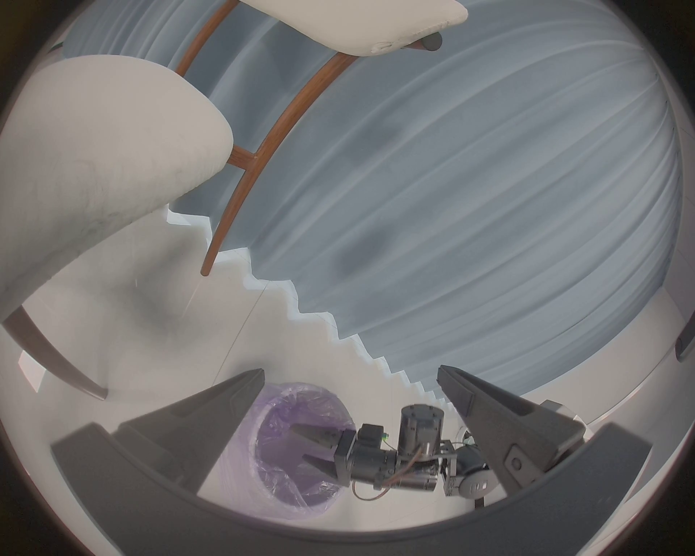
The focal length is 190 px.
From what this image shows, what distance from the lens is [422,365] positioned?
0.956 metres

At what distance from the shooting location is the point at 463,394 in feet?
0.213

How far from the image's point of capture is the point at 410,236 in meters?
0.462

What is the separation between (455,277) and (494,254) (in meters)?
0.142

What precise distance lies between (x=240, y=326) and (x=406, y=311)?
537mm

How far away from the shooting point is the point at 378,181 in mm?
406

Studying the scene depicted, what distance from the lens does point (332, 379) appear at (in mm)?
660

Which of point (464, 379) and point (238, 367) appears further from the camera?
point (238, 367)

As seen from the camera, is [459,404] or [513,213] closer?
[459,404]

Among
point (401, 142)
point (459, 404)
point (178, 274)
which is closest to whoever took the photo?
point (459, 404)

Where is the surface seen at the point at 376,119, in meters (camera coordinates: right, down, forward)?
(0.067, -0.367, 0.347)

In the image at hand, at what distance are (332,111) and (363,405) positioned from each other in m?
0.970

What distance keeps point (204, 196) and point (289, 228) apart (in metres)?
0.306

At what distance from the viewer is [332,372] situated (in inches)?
26.63

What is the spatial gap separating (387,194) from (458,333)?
2.214 feet

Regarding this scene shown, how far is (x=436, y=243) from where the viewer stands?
1.818ft

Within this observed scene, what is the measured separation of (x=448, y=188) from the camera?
1.344ft

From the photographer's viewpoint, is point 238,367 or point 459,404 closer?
point 459,404

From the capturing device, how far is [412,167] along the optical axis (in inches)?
15.55

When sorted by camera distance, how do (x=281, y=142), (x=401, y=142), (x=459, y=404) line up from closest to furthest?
(x=459, y=404) → (x=281, y=142) → (x=401, y=142)

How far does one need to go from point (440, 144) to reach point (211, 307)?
0.723 metres

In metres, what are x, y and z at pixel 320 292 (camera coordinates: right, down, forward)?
(-0.090, 0.046, 0.624)

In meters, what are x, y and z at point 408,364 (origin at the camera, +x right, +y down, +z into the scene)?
(0.310, 0.432, 0.876)
